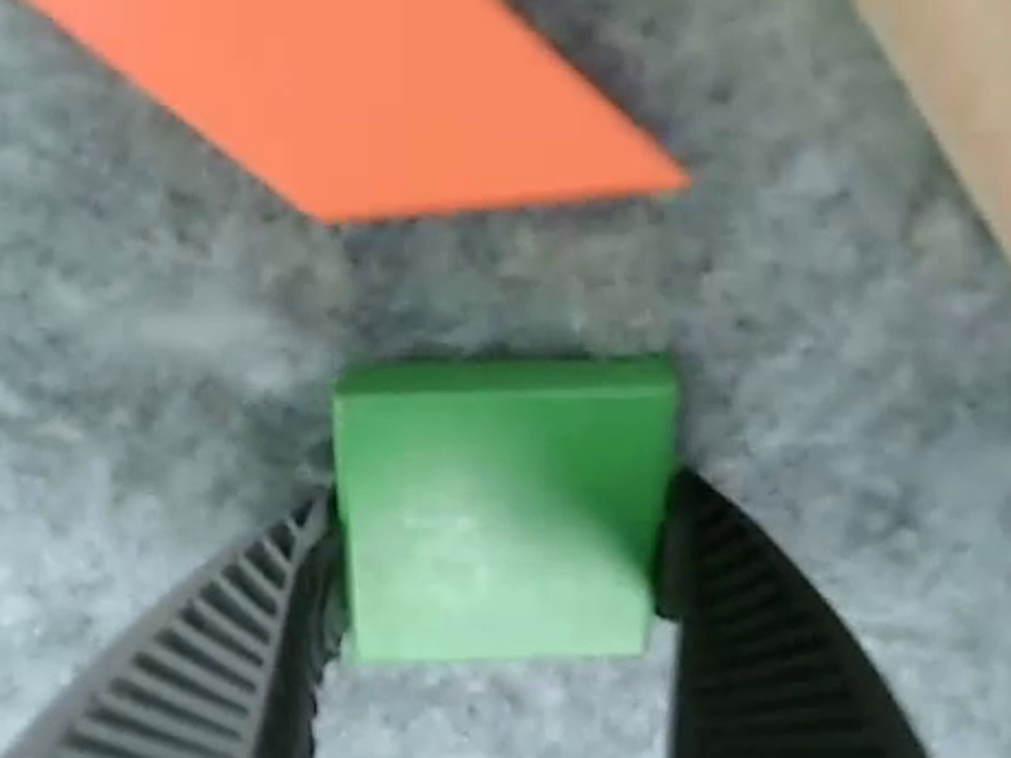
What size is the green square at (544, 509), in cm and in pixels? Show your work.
Actual size: about 3.6 cm
Edge pixels: (340, 513), (661, 507)
Size in the image = sqrt((661 - 340)^2 + (513 - 507)^2) = 321 px
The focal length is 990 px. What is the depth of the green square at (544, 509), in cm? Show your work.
Distance from the camera = focal length * actual size / size in the image = 990 * 3.6 / 321 = 11.1 cm
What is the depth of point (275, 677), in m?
0.091
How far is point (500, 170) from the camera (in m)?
0.090
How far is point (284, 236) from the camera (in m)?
0.101
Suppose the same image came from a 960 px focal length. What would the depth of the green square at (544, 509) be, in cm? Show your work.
Distance from the camera = focal length * actual size / size in the image = 960 * 3.6 / 321 = 10.8 cm
